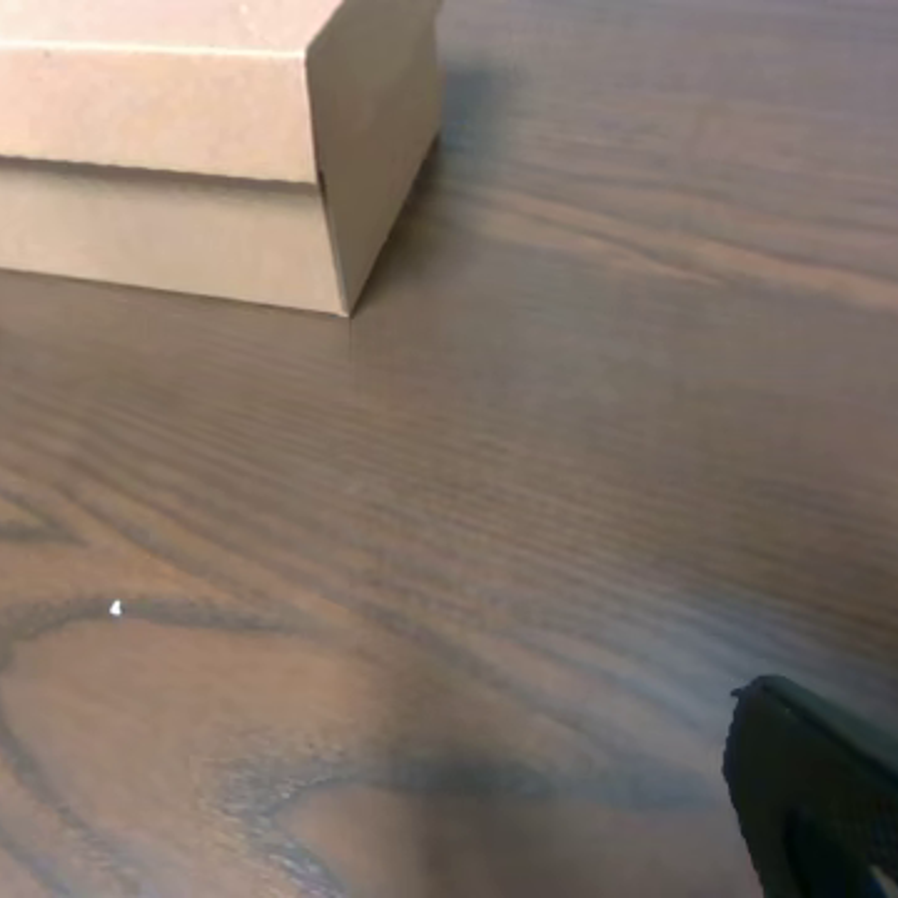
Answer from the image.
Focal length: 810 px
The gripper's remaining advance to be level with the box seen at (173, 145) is 20 centimetres.
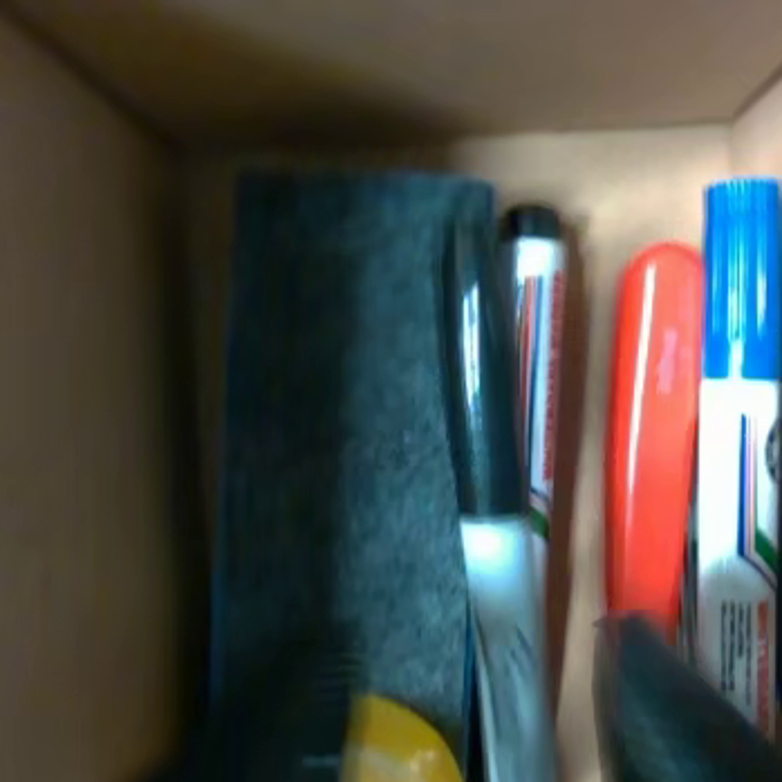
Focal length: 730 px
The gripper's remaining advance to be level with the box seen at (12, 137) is 4 centimetres.
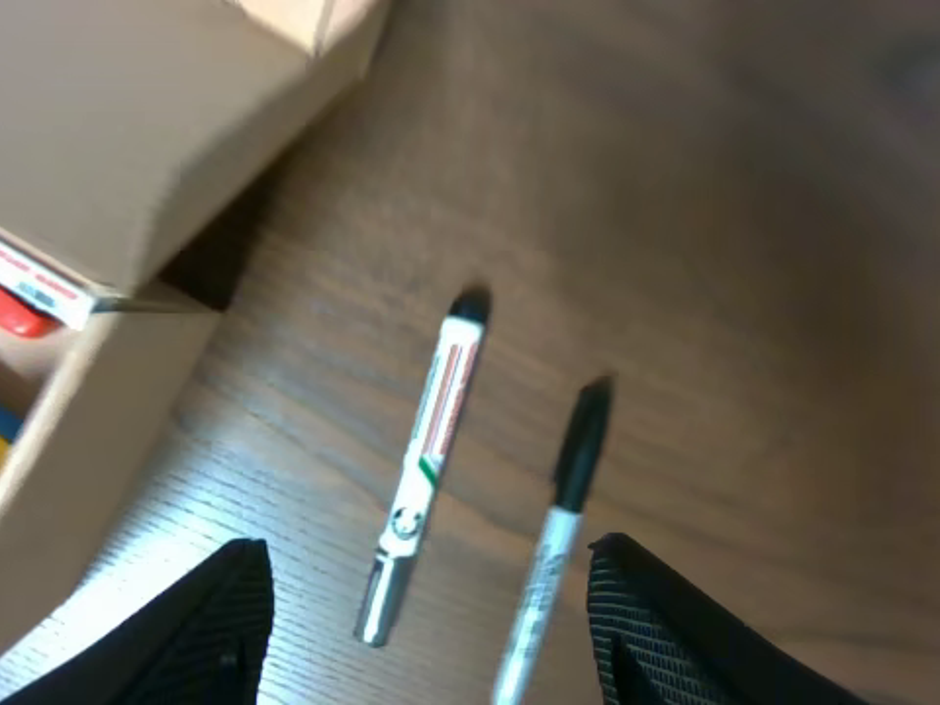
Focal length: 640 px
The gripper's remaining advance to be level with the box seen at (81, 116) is 12 centimetres.
